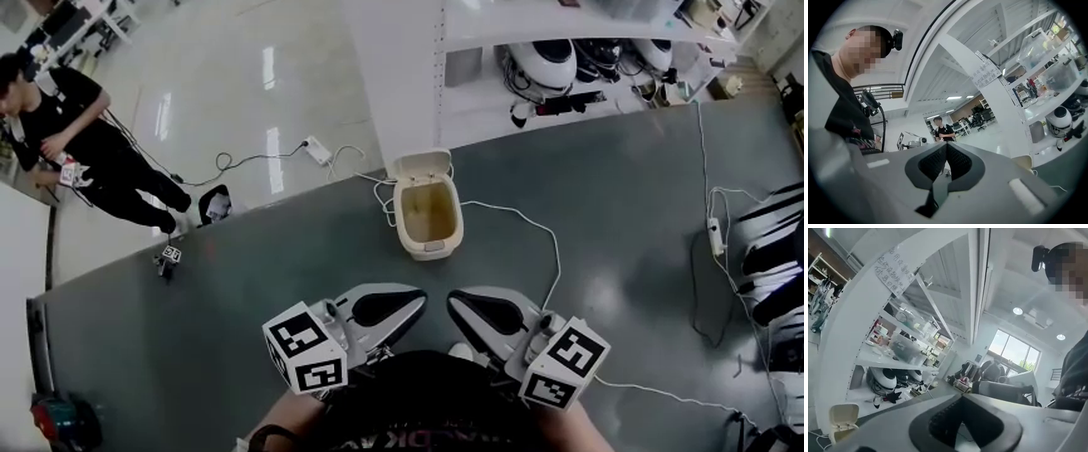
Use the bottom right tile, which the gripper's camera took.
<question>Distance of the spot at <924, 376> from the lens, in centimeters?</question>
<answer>About 176.3 centimeters.</answer>
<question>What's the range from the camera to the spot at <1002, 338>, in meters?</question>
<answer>About 4.590 meters.</answer>
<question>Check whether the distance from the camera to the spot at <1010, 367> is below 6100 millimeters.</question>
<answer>yes</answer>
